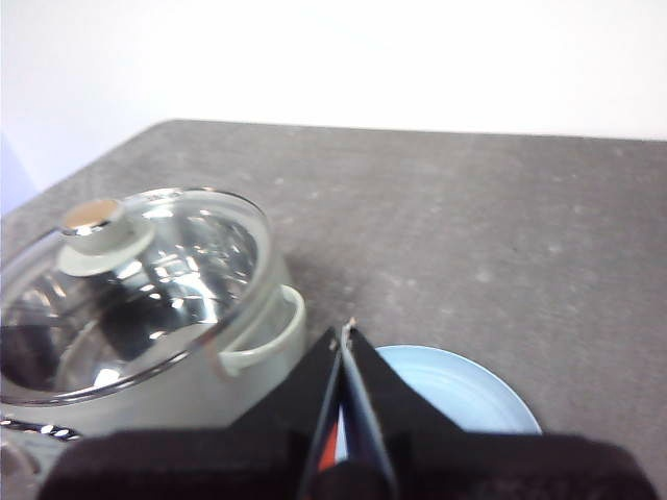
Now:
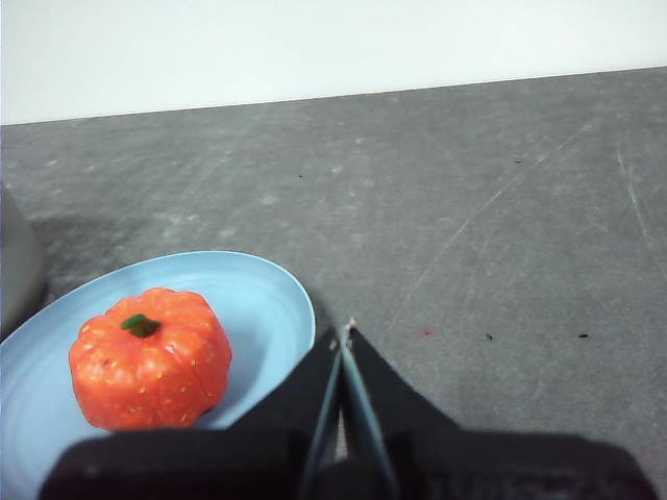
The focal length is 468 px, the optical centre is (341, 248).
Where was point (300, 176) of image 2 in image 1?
[515, 250]
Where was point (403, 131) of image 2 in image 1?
[630, 206]
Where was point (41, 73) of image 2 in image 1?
[269, 82]
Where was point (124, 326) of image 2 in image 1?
hidden
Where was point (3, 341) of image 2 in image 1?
hidden
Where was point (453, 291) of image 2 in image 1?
out of view
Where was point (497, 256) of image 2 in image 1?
out of view
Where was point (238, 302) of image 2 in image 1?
[466, 406]
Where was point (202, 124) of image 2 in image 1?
[409, 154]
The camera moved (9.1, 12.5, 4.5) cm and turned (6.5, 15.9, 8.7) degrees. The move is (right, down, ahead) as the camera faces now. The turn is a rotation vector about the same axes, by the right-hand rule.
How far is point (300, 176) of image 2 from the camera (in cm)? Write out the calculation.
In image 1: (515, 250)
Lens distortion: small
Corrected for the turn = (515, 250) rotated by (-6.5, -15.9, -8.7) degrees = (381, 286)
Disparity in y = 286 − 176 = 110 px
Pixels from centre = 286 − 248 = 38 px
Depth = (focal length × move down − pixels from centre × move ahead) ÷ disparity = (468 × 12.5 − 38 × 4.5) ÷ 110 = (5850 − 171) ÷ 110 = 5679 ÷ 110 = 51.6 cm
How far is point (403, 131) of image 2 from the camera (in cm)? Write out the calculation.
In image 1: (630, 206)
Lens distortion: small
Corrected for the turn = (630, 206) rotated by (-6.5, -15.9, -8.7) degrees = (468, 232)
Disparity in y = 232 − 131 = 101 px
Pixels from centre = 232 − 248 = -16 px
Depth = (focal length × move down − pixels from centre × move ahead) ÷ disparity = (468 × 12.5 − (-16) × 4.5) ÷ 101 = (5850 − (-72)) ÷ 101 = 5922 ÷ 101 = 58.6 cm
